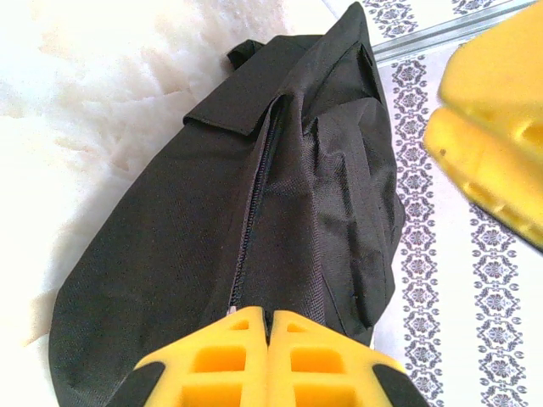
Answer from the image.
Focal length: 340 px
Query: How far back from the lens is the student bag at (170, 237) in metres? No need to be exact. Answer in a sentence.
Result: The student bag at (170, 237) sits about 0.18 meters away.
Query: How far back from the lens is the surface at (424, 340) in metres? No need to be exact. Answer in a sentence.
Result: The surface at (424, 340) sits about 0.68 meters away.
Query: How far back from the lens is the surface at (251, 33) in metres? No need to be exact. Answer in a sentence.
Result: The surface at (251, 33) sits about 0.37 meters away.
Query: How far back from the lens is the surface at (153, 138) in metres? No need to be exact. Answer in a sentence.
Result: The surface at (153, 138) sits about 0.26 meters away.
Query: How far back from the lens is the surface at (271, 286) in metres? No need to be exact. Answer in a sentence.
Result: The surface at (271, 286) sits about 0.15 meters away.
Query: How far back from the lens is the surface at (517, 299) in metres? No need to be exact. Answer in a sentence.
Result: The surface at (517, 299) sits about 0.59 meters away.
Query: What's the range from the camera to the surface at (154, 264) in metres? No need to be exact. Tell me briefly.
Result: Looks like 0.18 meters.
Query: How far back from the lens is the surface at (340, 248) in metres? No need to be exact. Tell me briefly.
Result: 0.22 meters or so.
